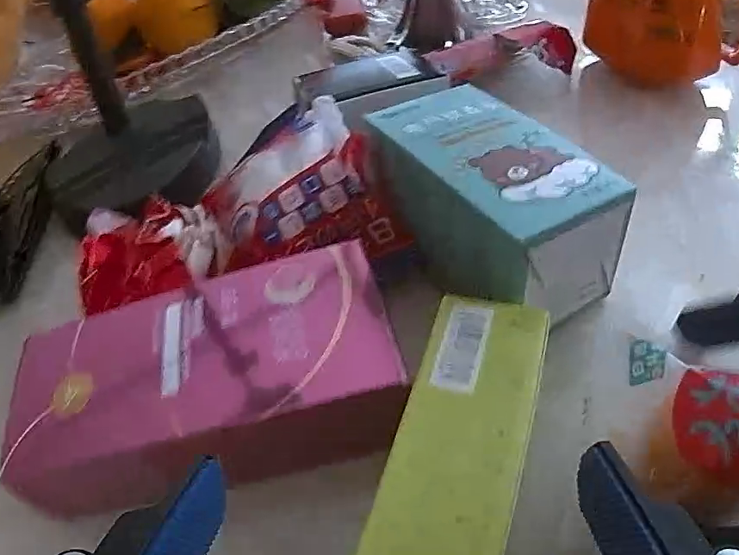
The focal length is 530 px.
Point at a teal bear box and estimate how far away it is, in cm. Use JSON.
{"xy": [496, 188], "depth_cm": 14.1}
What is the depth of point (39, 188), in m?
0.251
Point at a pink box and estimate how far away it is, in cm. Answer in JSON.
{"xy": [212, 377], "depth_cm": 13.4}
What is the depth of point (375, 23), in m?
0.368
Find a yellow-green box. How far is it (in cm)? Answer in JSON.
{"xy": [453, 498], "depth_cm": 10.7}
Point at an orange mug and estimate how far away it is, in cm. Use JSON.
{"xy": [655, 15], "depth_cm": 23.8}
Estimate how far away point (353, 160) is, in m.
0.171
